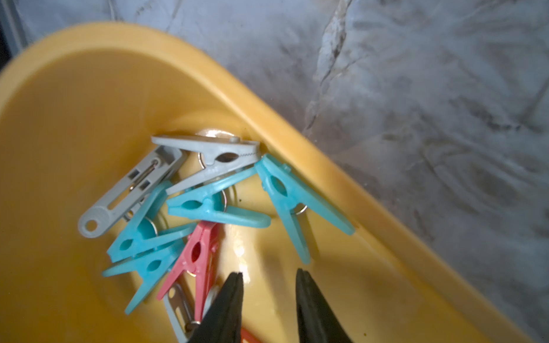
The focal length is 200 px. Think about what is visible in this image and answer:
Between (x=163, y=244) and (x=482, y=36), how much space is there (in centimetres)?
18.6

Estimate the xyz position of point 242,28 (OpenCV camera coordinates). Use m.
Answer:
(-0.017, -0.070, 0.103)

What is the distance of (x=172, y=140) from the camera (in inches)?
3.81

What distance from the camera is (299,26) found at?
0.10 meters

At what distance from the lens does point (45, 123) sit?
61 mm

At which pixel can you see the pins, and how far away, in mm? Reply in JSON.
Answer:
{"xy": [205, 204], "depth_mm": 103}

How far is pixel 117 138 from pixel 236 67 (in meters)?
0.07

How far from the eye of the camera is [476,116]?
0.10 metres

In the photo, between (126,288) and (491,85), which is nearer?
(491,85)

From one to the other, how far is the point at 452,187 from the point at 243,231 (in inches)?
4.38

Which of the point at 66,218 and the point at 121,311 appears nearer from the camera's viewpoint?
the point at 66,218

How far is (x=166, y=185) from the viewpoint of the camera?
0.11 m

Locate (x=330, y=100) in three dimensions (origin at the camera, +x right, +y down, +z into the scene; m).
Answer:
(0.029, -0.034, 0.103)

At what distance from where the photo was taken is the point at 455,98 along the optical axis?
96mm

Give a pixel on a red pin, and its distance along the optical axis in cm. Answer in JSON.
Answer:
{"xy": [196, 259], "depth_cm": 10.9}

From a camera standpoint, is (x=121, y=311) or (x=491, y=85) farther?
(x=121, y=311)

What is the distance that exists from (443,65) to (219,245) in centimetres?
14.4

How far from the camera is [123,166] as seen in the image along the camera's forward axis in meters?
0.10

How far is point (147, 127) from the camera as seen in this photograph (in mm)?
93

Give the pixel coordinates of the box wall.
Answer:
(83, 85)
